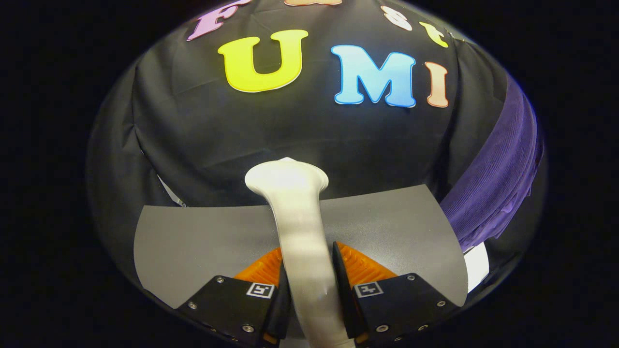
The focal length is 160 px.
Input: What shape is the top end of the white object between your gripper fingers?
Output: It flares out into a wide, rounded, knob-like end.
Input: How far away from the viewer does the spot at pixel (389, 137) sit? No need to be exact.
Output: 24 inches
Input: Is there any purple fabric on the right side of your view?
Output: Yes, there is purple fabric on the right side.
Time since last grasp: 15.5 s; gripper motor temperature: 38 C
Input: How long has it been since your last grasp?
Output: 15.5 seconds
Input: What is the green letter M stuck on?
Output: The M is blue, and it's on black fabric.
